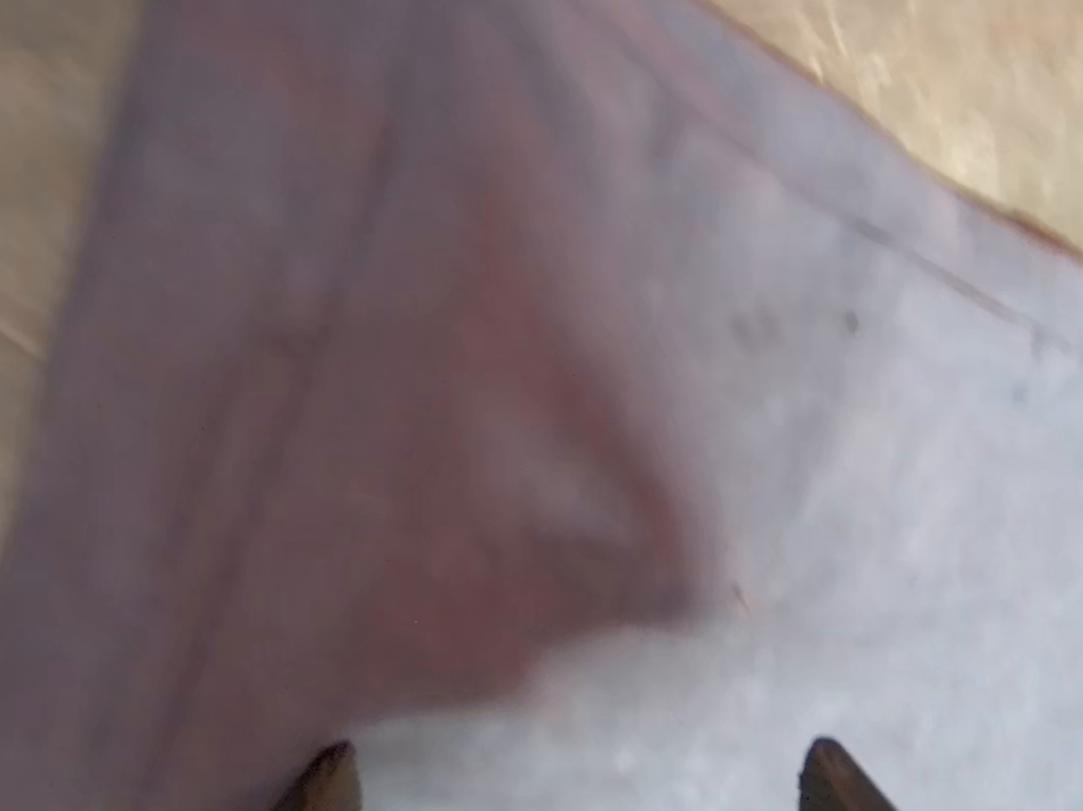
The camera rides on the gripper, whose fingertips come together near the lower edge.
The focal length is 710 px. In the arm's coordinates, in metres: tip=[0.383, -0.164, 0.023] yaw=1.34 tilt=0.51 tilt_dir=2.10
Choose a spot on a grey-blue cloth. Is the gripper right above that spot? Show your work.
Grey-blue cloth: pixel (589, 446)
Where the gripper would land: (531, 720)
Error right in the image ≈ 0.010 m
Error up in the image ≈ 0.039 m
Image right, in the arm's axes = (cos(yaw), sin(yaw)) = (cos(1.34), sin(1.34)) = (0.229, 0.973)
Image up, in the arm's axes = (-sin(yaw), cos(yaw)) = (-0.973, 0.229)
Move = error right × image right + error up × image up = 0.010 × (0.229, 0.973) + 0.039 × (-0.973, 0.229) = (-0.036, 0.019) m
New position = tip + move = (0.383, -0.164) + (-0.036, 0.019) = (0.347, -0.145) m
Length of the move = √((-0.036)² + 0.019²) = 0.041 m
Lined up (within 0.02 m)? 0.041 ≥ 0.02, so no
